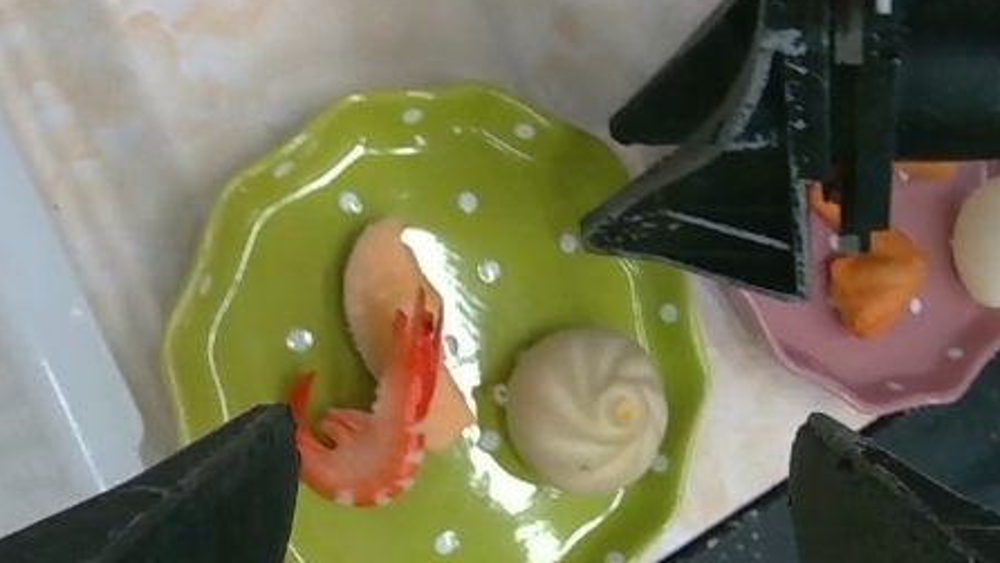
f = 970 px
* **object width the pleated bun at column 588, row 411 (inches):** 2.2
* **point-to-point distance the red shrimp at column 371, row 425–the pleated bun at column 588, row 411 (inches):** 2.8
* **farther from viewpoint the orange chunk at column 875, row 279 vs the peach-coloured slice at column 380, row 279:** orange chunk
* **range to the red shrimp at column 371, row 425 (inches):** 12.1
